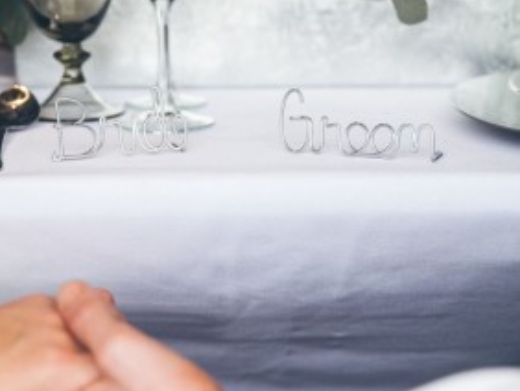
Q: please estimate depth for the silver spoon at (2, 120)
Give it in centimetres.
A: I'd say 121.1 cm.
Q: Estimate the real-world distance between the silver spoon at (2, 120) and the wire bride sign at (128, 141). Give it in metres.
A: Around 0.096 m, point to point.
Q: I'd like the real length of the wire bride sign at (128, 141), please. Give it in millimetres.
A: Probably 87 mm.
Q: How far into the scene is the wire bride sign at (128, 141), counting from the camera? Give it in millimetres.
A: About 1175 mm from the camera.
